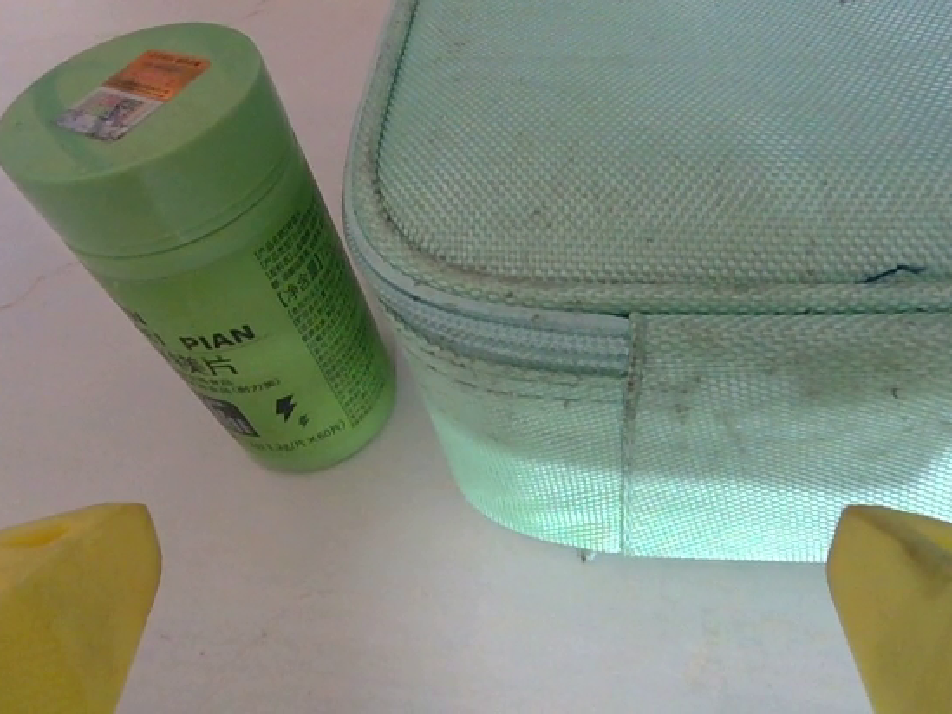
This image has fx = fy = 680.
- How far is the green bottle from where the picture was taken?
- roughly 12.2 cm
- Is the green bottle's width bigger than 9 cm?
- nope
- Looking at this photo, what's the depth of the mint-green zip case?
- roughly 10.3 cm
